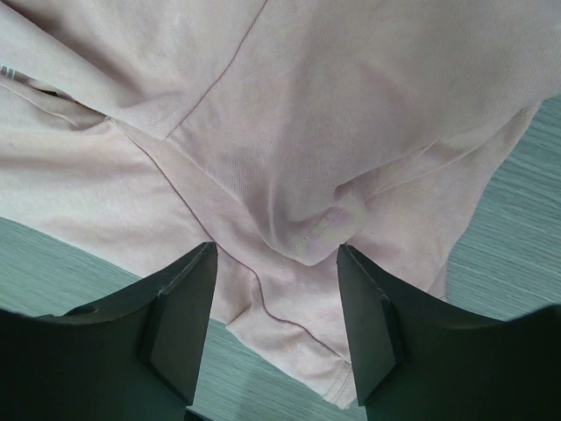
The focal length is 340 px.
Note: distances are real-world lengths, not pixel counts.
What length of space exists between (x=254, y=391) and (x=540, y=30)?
0.287 meters

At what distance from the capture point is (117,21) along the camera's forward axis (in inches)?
6.63

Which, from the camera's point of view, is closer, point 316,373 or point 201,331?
point 201,331

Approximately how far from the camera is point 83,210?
23.7 cm

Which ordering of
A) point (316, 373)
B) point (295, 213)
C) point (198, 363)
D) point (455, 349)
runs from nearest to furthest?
point (455, 349), point (198, 363), point (295, 213), point (316, 373)

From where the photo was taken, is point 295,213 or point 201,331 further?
point 295,213

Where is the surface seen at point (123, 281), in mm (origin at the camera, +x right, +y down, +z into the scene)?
(-123, 55, 265)

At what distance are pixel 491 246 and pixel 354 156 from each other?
0.097m

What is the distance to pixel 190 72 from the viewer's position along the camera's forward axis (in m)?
0.172

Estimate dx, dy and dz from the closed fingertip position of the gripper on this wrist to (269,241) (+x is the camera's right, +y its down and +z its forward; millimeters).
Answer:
(-4, 0, 48)

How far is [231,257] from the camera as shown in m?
0.217

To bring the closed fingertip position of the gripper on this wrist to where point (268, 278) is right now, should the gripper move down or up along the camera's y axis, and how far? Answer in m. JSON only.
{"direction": "down", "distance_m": 0.023}

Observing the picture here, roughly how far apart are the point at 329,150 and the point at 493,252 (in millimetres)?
112

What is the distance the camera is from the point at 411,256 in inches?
7.57

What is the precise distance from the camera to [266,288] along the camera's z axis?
0.208 metres

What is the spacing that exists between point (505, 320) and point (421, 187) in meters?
0.102

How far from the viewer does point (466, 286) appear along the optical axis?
202 mm

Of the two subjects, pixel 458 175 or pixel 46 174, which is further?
pixel 46 174

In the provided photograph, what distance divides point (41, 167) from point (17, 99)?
43mm

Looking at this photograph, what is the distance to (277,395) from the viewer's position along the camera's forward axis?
0.270m

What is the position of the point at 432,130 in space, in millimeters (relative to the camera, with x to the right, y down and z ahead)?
(71, -38, 161)

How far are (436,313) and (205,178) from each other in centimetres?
15.6

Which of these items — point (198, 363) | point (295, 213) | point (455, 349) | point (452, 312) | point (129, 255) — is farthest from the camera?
point (129, 255)

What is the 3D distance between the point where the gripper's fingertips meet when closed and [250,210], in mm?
49

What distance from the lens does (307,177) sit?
0.176m

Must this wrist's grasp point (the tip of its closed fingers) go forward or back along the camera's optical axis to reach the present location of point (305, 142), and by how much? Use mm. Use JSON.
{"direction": "forward", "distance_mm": 22}

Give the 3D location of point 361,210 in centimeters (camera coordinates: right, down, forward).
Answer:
(4.3, 0.0, 18.5)
